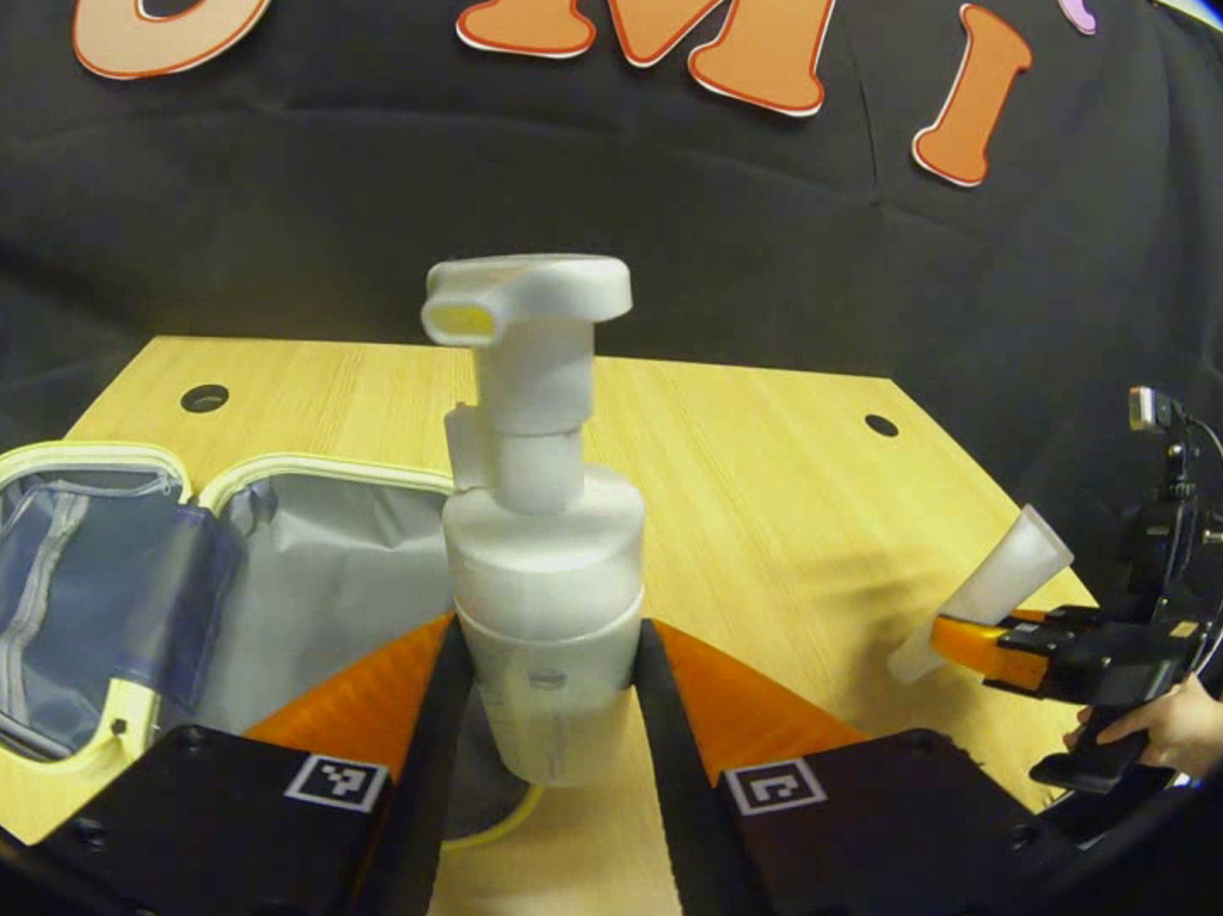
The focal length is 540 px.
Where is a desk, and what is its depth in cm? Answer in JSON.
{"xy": [779, 496], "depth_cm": 52.2}
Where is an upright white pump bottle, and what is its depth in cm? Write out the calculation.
Position in the image: (540, 530)
Opposite edges: (444, 528), (644, 515)
Size in the image = sqrt((644 - 444)**2 + (528 - 515)**2) = 200 px
True size ~ 4.1 cm
Depth = focal length * true size / size in the image = 540 * 4.1 / 200 = 11.1 cm
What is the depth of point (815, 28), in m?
0.384
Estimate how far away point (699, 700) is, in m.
0.098
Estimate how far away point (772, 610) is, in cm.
39.6
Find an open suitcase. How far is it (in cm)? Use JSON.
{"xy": [149, 598], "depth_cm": 24.5}
